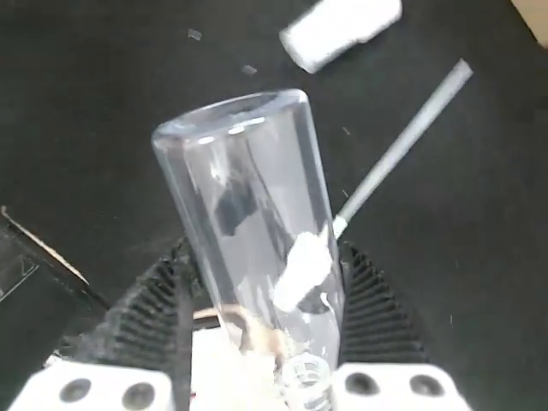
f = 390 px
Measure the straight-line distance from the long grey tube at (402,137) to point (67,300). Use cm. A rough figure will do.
~20 cm

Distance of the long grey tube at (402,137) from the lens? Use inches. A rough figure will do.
~7 in

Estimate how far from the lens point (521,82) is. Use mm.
~179 mm

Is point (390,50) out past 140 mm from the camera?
Yes

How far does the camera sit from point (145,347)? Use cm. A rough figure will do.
~9 cm

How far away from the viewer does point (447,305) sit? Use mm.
~220 mm

